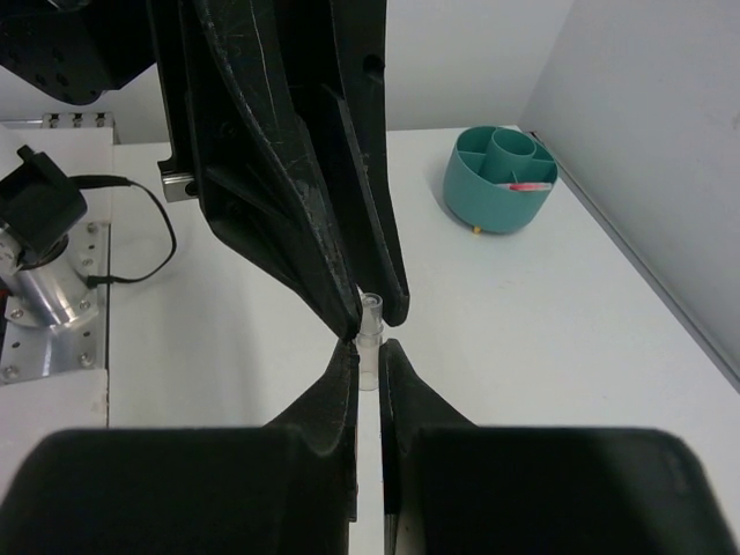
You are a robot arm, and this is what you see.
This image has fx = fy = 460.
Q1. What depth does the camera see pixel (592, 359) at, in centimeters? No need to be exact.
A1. 55 centimeters.

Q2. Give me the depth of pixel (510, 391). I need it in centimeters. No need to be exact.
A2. 50 centimeters.

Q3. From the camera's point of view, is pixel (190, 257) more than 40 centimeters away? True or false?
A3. True.

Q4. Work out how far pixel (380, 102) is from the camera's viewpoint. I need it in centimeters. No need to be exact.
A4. 15 centimeters.

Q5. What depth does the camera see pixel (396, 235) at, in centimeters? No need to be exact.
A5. 15 centimeters.

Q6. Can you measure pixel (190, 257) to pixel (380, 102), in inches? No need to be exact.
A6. 18 inches.

